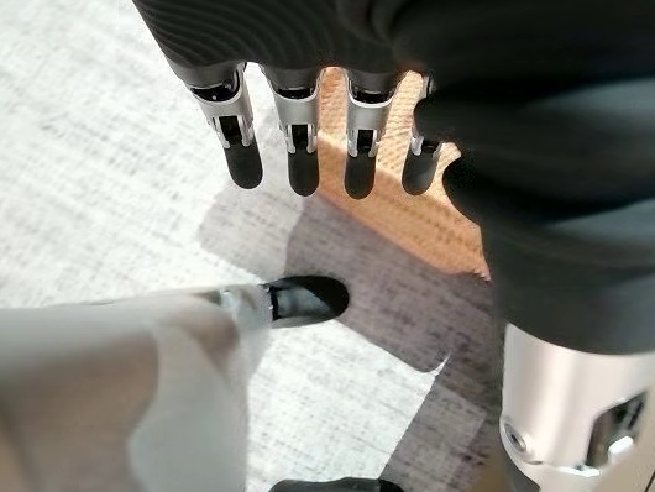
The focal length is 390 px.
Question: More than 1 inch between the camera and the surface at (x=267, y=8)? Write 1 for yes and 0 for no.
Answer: 1

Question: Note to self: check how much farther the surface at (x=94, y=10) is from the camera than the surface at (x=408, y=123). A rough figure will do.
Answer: around 5 inches

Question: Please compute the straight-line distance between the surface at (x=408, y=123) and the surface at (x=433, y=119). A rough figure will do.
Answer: around 17 inches

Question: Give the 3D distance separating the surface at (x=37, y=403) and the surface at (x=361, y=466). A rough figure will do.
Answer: around 19 inches

